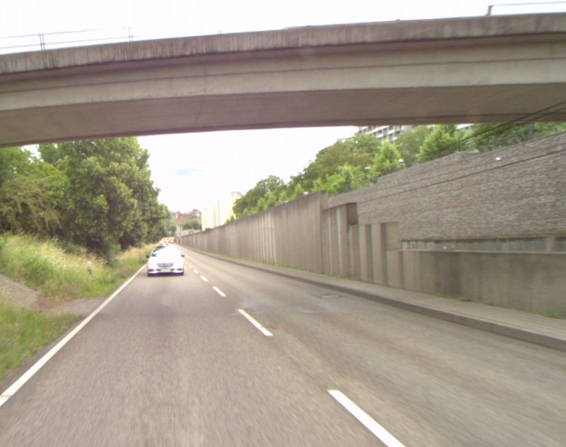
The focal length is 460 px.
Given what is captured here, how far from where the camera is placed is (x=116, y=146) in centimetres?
2697

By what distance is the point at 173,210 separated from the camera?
145ft

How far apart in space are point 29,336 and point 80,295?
21.5 feet

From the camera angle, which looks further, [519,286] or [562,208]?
[562,208]

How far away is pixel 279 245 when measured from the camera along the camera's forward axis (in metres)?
26.1

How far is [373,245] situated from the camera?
1477 cm

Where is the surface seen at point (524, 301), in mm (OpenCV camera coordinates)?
(3878, 1368, 9139)

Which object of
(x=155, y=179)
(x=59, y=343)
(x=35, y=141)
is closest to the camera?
(x=59, y=343)

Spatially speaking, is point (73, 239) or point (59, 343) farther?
point (73, 239)

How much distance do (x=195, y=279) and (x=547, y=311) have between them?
14380mm

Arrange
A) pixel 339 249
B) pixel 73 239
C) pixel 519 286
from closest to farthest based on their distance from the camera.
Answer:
pixel 519 286 → pixel 339 249 → pixel 73 239

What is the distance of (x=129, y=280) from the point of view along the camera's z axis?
815 inches

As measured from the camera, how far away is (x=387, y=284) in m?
13.9

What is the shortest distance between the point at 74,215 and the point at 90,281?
33.9 ft

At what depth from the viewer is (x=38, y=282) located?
14335 millimetres

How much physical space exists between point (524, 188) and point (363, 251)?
11680 mm

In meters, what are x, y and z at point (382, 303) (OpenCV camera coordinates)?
(2.16, 1.92, 11.89)

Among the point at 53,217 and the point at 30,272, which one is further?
the point at 53,217

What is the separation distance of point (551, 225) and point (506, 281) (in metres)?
14.4

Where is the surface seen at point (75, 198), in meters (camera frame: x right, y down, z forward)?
(-11.87, -1.53, 24.44)

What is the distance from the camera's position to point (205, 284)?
60.8ft

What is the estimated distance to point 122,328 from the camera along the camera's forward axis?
8.81 metres

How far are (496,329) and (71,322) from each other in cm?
787
